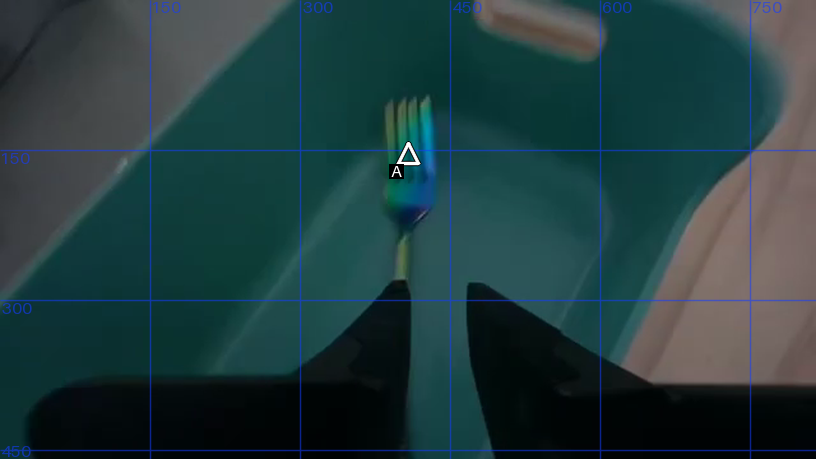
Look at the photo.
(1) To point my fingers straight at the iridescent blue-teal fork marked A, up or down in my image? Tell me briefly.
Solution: Nudge it up.
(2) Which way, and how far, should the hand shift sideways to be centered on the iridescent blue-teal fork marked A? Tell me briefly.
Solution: Roughly 0.011 m to the left.
